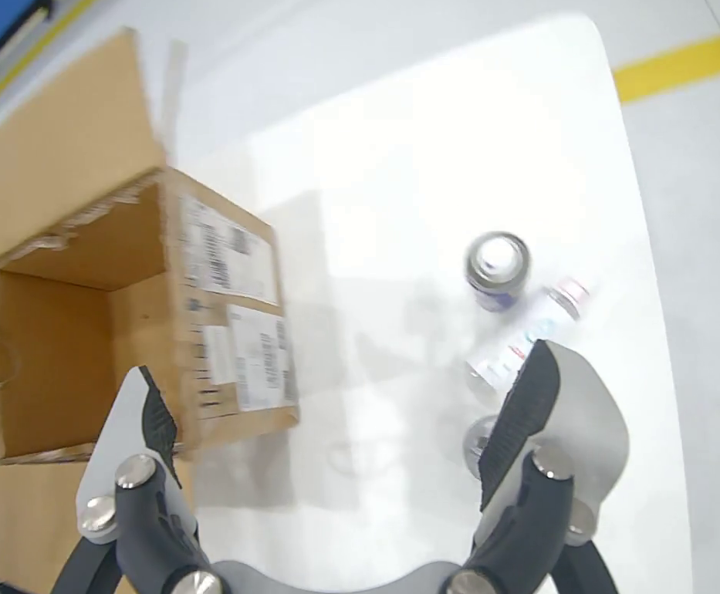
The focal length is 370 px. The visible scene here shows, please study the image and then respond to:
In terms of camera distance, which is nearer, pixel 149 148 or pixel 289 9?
pixel 149 148

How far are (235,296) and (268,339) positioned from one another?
0.06 m

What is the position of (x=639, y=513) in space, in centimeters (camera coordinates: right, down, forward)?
(22.1, 17.1, 27.9)

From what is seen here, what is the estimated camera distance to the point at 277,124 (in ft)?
1.53

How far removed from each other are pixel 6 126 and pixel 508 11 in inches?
45.61

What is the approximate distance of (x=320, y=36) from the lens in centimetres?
124.4

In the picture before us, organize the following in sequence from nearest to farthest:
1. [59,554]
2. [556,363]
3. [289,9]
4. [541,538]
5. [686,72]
[541,538]
[556,363]
[59,554]
[686,72]
[289,9]

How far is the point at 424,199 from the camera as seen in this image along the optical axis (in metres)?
0.38

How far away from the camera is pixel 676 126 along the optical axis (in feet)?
2.68

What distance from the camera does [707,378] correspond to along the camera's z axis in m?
0.71

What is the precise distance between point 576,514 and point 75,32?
105.06 inches

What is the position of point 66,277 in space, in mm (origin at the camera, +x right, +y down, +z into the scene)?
(-400, -25, 489)

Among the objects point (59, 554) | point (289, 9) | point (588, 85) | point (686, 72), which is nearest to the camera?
point (59, 554)

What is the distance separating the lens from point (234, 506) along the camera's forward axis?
409 mm

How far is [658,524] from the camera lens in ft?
0.90

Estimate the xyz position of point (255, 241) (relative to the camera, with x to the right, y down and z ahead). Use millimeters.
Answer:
(-118, -58, 411)

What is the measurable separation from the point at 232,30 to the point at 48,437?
150.5 cm

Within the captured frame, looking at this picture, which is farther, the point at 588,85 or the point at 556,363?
the point at 588,85

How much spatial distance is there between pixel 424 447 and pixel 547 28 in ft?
1.38

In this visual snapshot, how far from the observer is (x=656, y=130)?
832 millimetres

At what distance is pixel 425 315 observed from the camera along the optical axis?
1.201ft

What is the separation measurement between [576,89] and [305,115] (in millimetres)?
283

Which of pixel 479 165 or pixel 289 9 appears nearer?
pixel 479 165
